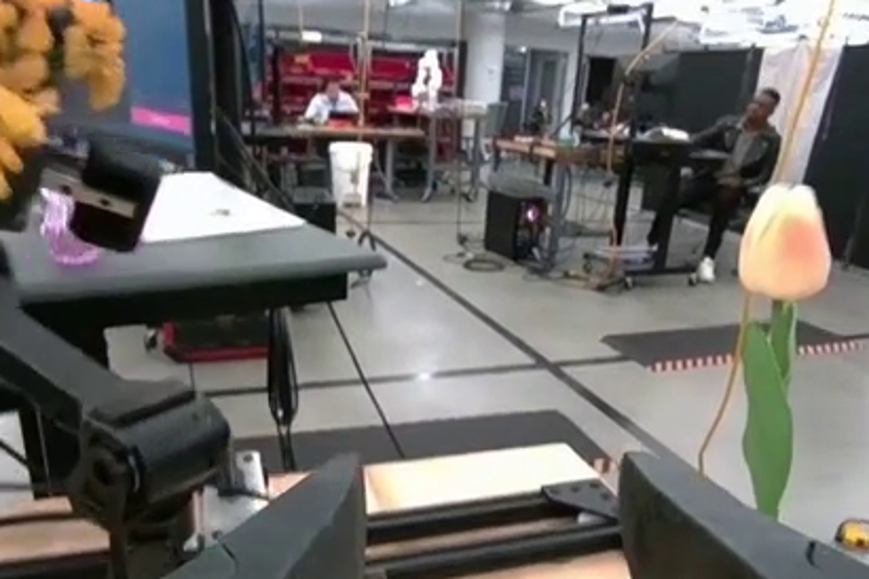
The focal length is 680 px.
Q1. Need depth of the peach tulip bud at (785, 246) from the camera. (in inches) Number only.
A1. 10.1

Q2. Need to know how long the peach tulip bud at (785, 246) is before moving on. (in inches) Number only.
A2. 1.8

